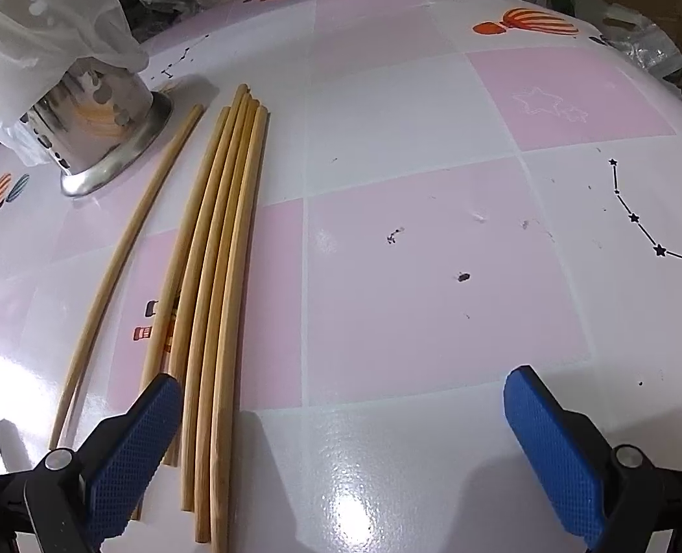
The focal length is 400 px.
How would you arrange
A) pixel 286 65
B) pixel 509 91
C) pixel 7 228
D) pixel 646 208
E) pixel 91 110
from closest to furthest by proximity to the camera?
pixel 646 208 → pixel 509 91 → pixel 91 110 → pixel 286 65 → pixel 7 228

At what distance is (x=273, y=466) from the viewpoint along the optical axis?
0.123 metres

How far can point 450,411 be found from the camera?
0.386 ft

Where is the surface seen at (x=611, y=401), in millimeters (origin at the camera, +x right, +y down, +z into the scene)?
(86, 40, 101)

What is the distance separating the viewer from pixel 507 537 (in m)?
0.091

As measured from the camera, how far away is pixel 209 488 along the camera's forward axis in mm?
122

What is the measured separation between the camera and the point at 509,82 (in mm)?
191

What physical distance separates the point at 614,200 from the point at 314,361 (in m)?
0.139

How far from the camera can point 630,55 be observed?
37.2 cm

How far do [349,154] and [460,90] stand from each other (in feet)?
0.245

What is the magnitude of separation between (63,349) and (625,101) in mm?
340

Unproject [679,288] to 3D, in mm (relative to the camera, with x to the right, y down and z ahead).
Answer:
(126, 6, 109)

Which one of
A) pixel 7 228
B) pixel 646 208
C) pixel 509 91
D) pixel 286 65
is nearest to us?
pixel 646 208

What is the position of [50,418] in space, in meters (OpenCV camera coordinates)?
(-0.151, 0.075, 0.158)

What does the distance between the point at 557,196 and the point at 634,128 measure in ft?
0.240

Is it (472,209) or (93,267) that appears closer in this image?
(472,209)

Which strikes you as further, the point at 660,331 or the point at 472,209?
the point at 472,209

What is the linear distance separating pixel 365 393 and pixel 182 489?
7.7 cm

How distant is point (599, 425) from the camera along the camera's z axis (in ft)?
0.325

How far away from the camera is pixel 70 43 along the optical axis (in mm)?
171

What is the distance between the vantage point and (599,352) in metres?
0.111

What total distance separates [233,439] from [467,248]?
11.1 cm
